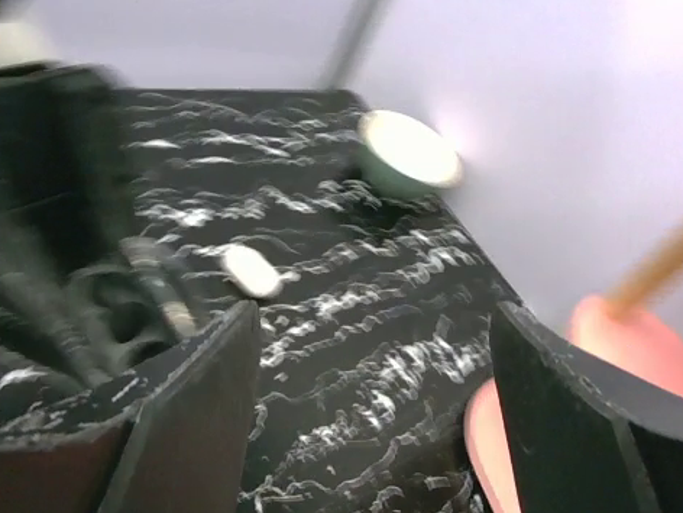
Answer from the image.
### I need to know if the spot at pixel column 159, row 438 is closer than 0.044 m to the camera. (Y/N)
N.

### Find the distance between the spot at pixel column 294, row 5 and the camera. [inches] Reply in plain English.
Measured from the camera, the spot at pixel column 294, row 5 is 33.7 in away.

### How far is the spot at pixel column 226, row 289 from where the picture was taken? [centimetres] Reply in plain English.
The spot at pixel column 226, row 289 has a depth from the camera of 62.4 cm.

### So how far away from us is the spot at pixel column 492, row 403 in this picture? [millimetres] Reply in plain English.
The distance between the lens and the spot at pixel column 492, row 403 is 631 mm.

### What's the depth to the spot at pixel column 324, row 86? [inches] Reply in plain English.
Along the camera's viewing axis, the spot at pixel column 324, row 86 is 39.7 in out.

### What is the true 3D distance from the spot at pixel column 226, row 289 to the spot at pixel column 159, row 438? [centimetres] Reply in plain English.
The direct distance between the spot at pixel column 226, row 289 and the spot at pixel column 159, row 438 works out to 54.8 cm.

